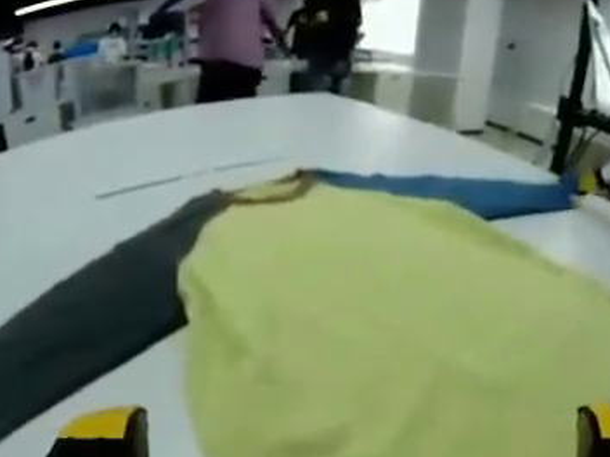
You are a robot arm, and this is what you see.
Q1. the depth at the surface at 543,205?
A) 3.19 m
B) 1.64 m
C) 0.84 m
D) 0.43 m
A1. D) 0.43 m

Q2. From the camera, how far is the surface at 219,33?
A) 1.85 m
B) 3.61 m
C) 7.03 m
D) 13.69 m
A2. A) 1.85 m

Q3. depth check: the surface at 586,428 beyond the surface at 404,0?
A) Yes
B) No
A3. B) No

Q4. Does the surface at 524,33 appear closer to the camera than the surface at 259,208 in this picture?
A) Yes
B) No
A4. B) No

